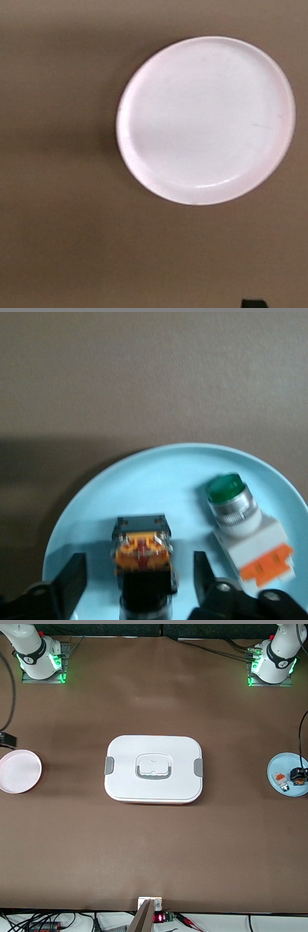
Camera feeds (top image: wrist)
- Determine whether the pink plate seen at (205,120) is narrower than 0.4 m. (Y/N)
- Y
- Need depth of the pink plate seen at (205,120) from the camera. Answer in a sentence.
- Seen from the camera, the pink plate seen at (205,120) lies at a depth of 0.509 m.
